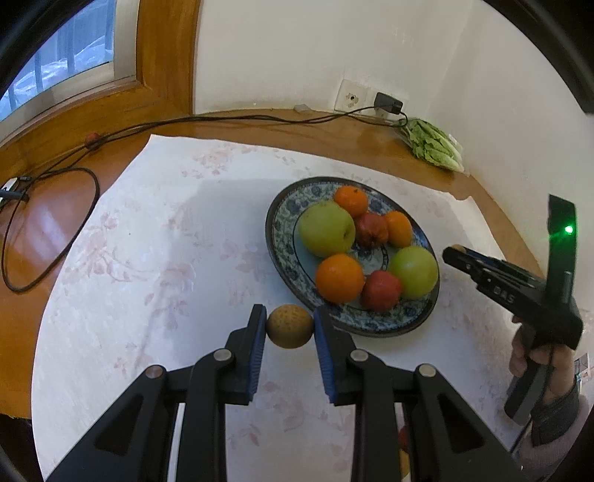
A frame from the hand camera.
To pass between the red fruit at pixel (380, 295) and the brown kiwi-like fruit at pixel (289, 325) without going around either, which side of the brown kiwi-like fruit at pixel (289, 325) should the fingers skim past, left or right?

right

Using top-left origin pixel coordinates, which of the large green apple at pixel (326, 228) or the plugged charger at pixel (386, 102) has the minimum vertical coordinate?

the plugged charger

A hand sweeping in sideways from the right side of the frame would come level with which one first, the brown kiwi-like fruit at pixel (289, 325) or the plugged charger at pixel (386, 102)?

the plugged charger

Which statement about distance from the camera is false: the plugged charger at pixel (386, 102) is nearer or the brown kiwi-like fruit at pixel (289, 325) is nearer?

the plugged charger is nearer

